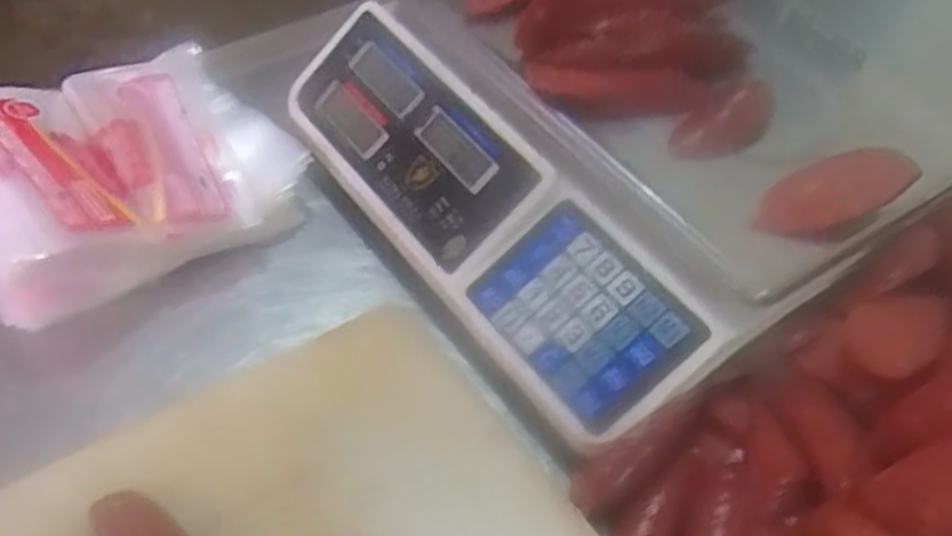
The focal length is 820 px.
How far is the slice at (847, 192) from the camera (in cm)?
42.3
